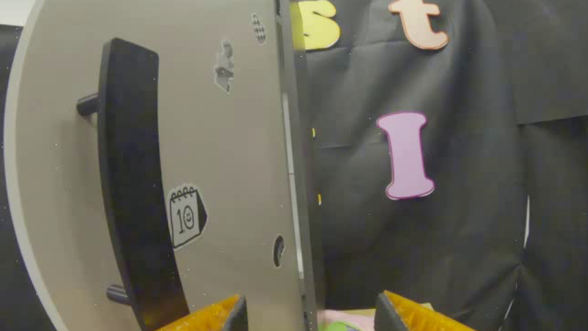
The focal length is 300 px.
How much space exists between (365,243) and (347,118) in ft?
1.611

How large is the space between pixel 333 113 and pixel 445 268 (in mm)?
742

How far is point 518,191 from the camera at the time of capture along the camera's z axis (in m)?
0.833

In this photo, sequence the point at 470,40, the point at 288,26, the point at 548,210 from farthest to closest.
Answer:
the point at 470,40, the point at 548,210, the point at 288,26

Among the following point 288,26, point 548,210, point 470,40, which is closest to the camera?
point 288,26

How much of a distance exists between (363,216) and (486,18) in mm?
1003

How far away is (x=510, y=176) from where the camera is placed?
844 millimetres

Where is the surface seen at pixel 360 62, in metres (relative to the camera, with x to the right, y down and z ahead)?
(0.226, -0.413, 0.969)

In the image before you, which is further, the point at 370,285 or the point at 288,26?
the point at 370,285

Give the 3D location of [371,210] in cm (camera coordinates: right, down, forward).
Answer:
(26.0, 16.8, 97.2)

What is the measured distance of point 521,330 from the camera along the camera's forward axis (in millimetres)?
713

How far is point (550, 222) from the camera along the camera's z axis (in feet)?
2.202

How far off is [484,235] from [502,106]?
0.526 meters

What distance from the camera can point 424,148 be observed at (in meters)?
0.925

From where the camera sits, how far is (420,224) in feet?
3.069

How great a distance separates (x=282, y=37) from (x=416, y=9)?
0.809m

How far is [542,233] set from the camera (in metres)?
0.708

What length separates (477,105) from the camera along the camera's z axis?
2.884 feet

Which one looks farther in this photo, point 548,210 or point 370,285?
point 370,285

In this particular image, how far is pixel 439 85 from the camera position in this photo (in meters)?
0.903

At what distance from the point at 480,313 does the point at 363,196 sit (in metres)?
0.737

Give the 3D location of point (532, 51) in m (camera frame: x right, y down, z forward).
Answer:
(0.740, -0.438, 0.658)

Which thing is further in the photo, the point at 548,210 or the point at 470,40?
the point at 470,40
